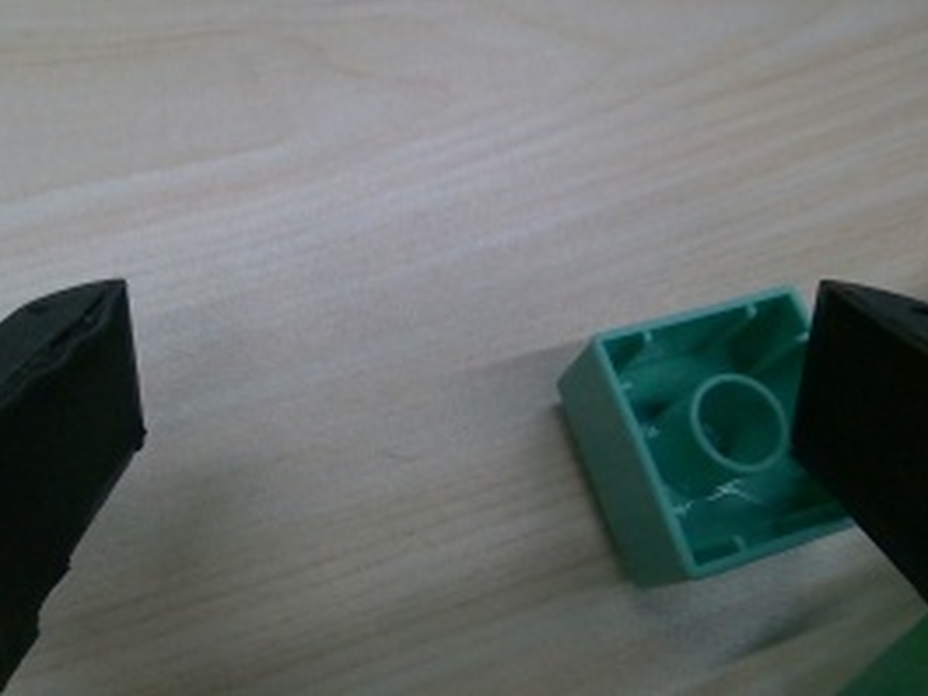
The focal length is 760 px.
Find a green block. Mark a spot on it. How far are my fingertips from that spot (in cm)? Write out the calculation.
Where the fingertips would meet: pixel (467, 327), depth: about 11.4 cm
Green block: pixel (754, 512), depth: about 10.6 cm
Ahead = object depth - fingertip depth = 10.6 - 11.4 = -0.8 cm
Right of the fingertips: about 4.0 cm
Down from the fingertips: about 2.6 cm
Total distance = sqrt(ahead^2 + right^2 + down^2) = sqrt((-0.8)^2 + 4.0^2 + 2.6^2) = 4.8 cm
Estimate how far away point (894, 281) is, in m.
0.135
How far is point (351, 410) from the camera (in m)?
0.117
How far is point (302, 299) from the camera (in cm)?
12.5
